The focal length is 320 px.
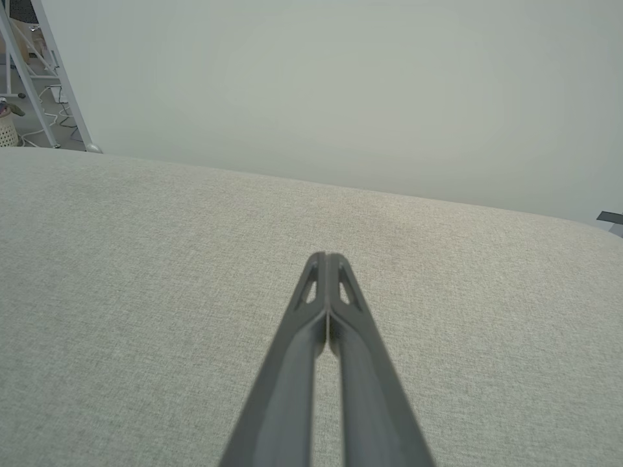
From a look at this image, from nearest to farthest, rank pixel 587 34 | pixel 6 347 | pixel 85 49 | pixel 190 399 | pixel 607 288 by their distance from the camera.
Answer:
pixel 190 399 < pixel 6 347 < pixel 607 288 < pixel 587 34 < pixel 85 49

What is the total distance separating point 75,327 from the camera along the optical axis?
242 millimetres

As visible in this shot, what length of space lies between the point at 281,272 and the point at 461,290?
0.549 feet

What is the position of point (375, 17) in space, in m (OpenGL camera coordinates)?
(0.098, 0.332, -0.481)

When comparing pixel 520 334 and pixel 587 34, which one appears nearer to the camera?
pixel 520 334

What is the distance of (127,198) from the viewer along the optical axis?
382 millimetres

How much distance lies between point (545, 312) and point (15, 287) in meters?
0.467

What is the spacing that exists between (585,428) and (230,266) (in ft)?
0.966

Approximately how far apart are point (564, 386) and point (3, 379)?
39.7cm

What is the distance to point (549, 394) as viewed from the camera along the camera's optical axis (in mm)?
220

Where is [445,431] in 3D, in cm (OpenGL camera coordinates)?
(8.5, -12.6, -19.9)

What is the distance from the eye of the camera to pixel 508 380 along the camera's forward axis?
0.227 meters

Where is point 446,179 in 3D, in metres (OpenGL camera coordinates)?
(0.260, 0.104, -0.608)

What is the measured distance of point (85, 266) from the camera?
0.289 metres

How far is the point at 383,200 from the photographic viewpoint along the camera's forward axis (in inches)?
17.10

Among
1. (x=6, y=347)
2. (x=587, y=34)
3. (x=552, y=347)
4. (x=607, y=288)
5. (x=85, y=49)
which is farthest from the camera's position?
(x=85, y=49)

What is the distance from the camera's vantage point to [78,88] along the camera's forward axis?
0.699 meters

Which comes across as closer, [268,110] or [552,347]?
[552,347]

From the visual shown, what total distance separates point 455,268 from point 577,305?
114 mm

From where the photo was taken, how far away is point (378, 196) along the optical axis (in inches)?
17.57

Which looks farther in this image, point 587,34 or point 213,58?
point 213,58

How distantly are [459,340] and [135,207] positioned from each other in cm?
35.9

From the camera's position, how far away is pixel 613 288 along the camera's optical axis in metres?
0.317
